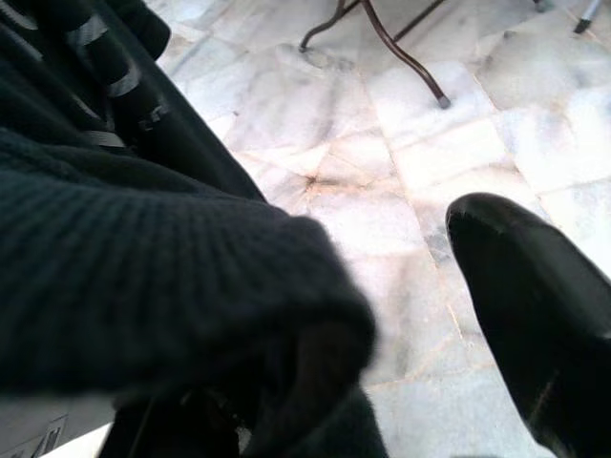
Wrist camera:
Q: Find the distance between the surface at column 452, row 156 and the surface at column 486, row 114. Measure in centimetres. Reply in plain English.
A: The distance of the surface at column 452, row 156 from the surface at column 486, row 114 is about 14.5 cm.
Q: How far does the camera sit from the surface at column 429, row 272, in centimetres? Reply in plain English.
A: The surface at column 429, row 272 sits 75.3 cm from the camera.
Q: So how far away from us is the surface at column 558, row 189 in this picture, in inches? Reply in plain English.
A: The surface at column 558, row 189 sits 30.1 in from the camera.
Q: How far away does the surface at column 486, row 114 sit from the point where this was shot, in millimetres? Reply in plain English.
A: The surface at column 486, row 114 appears at a camera distance of 906 mm.
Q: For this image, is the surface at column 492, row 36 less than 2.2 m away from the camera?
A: Yes.
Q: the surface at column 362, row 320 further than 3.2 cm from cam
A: Yes.
